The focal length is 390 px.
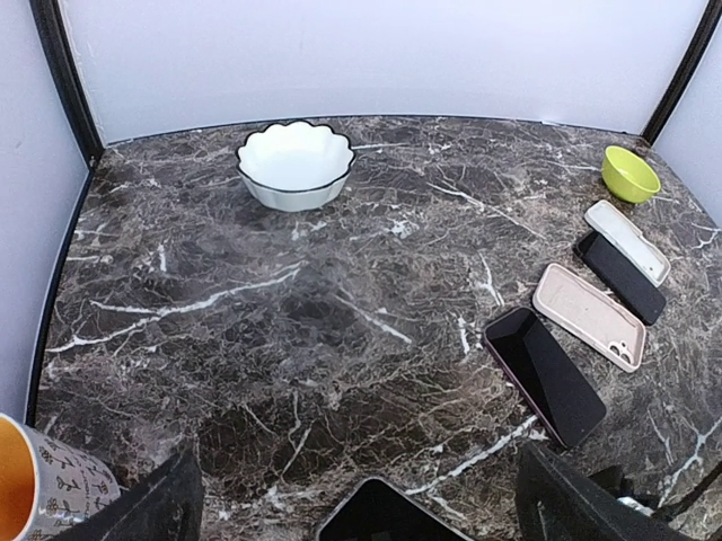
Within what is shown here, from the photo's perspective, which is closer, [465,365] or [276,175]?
[465,365]

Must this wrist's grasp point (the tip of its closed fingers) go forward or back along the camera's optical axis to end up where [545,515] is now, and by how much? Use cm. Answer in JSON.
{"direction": "back", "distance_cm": 1.8}

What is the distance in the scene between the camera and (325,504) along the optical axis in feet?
0.849

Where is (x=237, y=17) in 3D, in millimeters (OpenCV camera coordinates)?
(-157, -350, 437)

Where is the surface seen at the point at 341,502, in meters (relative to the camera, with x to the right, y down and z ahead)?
(-0.008, 0.176, 0.261)

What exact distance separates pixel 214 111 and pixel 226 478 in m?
0.514

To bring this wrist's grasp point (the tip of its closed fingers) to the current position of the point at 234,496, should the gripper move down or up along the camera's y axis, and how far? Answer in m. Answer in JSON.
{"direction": "down", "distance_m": 0.119}

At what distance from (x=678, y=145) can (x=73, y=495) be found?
1.171m

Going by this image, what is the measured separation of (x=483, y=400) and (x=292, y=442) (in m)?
0.169

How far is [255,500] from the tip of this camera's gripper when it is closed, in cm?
21.7

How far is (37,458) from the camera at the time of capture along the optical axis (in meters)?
0.151

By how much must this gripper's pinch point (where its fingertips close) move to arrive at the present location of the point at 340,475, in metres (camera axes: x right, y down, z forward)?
(-0.012, 0.104, 0.182)

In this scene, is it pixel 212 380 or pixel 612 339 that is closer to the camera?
pixel 212 380

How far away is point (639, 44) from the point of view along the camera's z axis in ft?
1.774

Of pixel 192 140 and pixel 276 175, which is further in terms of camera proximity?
pixel 192 140

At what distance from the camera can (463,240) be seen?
17.01 inches

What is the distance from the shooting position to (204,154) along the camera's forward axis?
1.617 ft

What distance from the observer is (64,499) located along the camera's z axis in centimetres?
15.9

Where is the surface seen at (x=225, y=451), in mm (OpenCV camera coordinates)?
(-101, 143, 276)

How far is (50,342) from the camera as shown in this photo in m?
0.308

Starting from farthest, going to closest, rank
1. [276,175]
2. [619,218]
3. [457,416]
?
[619,218] > [276,175] > [457,416]

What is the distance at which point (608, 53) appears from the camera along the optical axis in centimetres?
55.8

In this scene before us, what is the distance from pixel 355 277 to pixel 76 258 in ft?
1.068

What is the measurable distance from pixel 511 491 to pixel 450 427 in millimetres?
80

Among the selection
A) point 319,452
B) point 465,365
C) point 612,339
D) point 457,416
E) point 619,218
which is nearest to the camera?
point 319,452

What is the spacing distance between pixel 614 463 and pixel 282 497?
30.6 centimetres

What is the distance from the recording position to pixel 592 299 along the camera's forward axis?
39.4 centimetres
